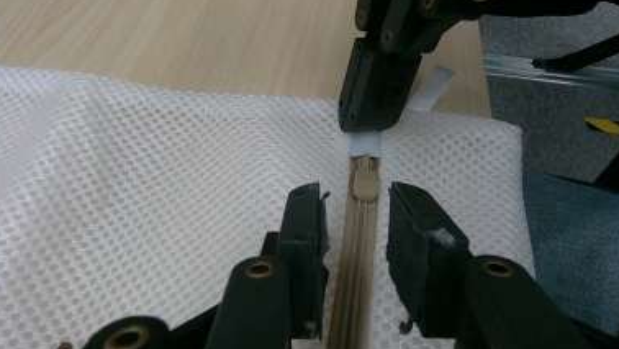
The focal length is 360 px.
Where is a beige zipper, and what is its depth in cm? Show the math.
Location: (352, 295)
Endpoints: (341, 268), (370, 272)
Apparent size = √((370 - 341)² + (272 - 268)²) = 29 px
True size ≈ 1.1 cm
Depth = focal length × true size / apparent size = 360 × 1.1 / 29 = 13.7 cm
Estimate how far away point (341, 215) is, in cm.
14.8
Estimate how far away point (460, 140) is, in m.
0.159
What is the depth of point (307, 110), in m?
0.174
